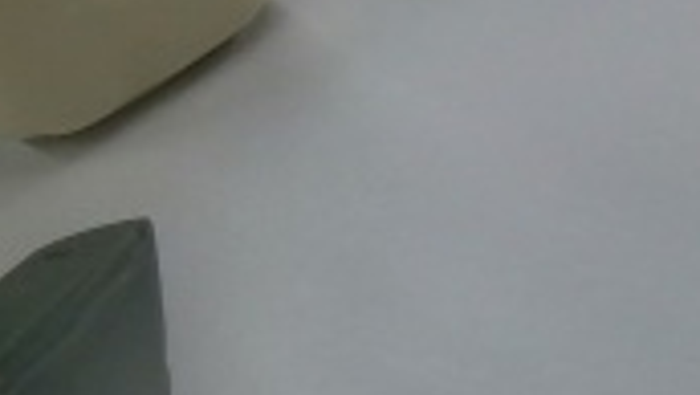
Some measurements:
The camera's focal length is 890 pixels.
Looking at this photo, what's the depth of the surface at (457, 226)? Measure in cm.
17.4 cm.
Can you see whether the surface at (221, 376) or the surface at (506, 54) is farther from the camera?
The surface at (506, 54).
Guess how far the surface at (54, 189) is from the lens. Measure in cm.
20.5 cm.
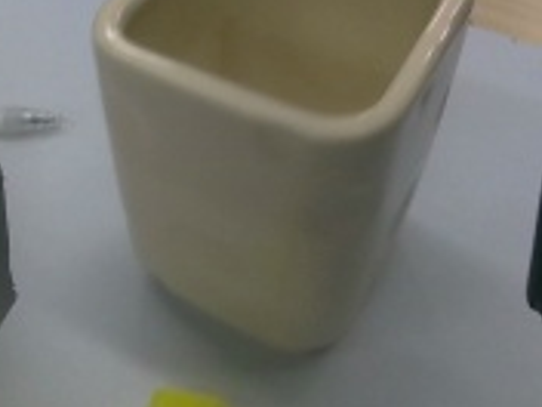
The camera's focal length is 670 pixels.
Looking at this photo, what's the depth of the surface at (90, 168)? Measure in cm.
26.7 cm.
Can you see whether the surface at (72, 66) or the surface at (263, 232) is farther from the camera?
The surface at (72, 66).
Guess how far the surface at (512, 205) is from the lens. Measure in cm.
26.6 cm.
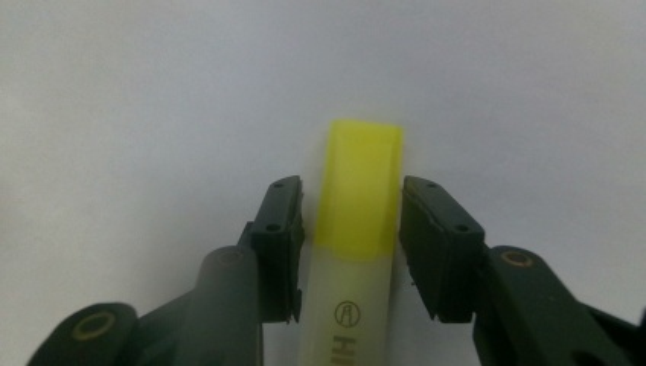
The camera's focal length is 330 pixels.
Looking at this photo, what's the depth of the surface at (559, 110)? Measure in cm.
11.3 cm.
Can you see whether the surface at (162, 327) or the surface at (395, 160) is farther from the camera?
The surface at (395, 160).
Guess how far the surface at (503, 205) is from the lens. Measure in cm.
10.9 cm.
